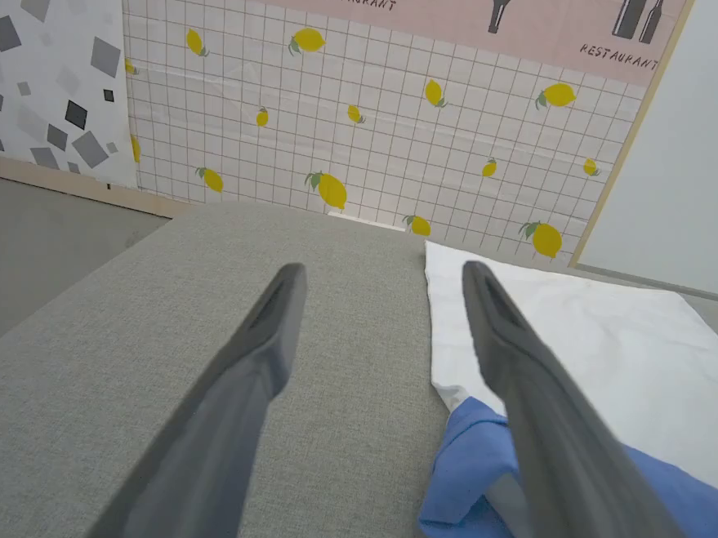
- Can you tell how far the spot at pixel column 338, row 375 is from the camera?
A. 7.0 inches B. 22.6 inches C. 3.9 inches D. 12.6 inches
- D
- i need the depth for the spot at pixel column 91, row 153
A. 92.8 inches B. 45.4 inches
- B
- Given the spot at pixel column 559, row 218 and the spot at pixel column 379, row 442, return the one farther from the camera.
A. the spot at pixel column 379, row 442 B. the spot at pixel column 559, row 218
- B
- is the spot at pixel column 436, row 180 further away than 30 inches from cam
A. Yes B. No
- A
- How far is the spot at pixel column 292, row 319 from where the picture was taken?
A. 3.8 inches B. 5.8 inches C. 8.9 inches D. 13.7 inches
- A
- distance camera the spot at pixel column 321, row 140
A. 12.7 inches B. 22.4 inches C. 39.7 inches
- C
